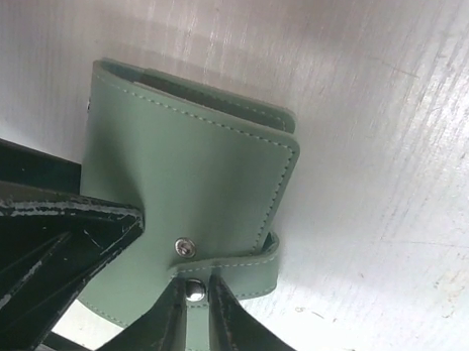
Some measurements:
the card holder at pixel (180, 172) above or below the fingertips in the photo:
above
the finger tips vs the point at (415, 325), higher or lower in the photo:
higher
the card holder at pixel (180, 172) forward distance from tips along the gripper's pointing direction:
0.02 m
